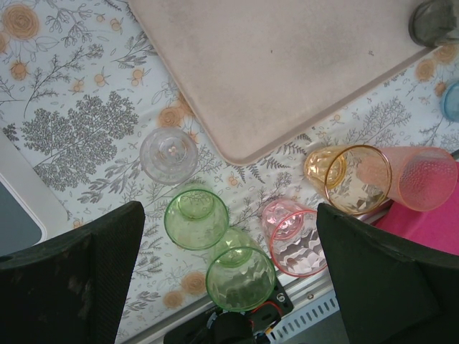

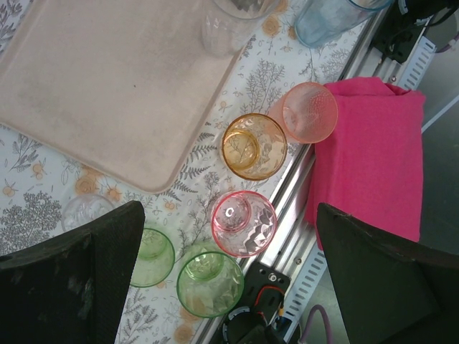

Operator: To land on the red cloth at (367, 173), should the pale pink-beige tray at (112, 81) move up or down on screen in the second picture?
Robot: Down
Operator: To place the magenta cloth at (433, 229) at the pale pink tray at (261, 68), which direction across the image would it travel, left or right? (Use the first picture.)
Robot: Left
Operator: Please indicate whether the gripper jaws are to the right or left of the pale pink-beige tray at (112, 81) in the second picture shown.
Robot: Right
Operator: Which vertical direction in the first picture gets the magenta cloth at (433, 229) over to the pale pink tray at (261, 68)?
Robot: Up
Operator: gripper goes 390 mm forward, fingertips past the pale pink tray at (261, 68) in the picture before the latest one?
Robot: Yes
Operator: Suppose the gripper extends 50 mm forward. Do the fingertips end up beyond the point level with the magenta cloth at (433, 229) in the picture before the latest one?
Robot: No
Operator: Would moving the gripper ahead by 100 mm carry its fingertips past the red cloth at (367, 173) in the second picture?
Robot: No
